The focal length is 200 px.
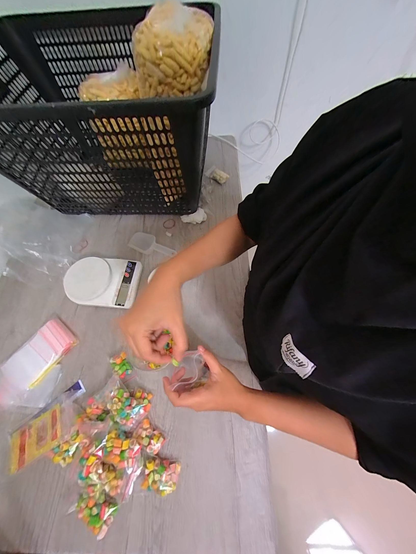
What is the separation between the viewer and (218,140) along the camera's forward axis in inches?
28.11

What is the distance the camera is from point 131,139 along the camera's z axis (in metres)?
0.360

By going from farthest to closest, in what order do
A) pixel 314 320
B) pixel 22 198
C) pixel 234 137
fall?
1. pixel 234 137
2. pixel 22 198
3. pixel 314 320

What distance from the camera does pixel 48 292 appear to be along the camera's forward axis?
1.714 ft

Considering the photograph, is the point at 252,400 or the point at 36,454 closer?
the point at 252,400

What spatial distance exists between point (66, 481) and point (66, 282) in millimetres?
396

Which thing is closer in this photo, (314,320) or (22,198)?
(314,320)

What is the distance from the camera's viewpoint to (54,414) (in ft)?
1.302

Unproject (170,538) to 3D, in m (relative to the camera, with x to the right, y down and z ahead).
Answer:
(-0.062, 0.429, 0.322)

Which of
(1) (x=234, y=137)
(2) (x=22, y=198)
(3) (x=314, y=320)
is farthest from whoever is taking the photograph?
(1) (x=234, y=137)

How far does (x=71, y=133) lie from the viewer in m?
0.343

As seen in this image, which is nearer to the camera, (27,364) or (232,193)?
(27,364)

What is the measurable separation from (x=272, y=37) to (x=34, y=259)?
866 millimetres

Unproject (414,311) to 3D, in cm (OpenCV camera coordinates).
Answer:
(13.2, 2.2, 12.5)

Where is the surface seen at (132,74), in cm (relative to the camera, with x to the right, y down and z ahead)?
(-19.3, -51.6, 49.7)

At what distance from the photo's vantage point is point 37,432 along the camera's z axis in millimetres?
384

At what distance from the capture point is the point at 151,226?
58.8 cm

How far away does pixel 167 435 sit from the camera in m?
0.378

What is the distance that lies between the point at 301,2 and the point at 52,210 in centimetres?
85.3

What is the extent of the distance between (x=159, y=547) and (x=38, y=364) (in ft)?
1.312

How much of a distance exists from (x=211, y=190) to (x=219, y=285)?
0.318 metres

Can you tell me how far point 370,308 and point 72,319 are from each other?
0.575 m

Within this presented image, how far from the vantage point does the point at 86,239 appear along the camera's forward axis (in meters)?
0.581
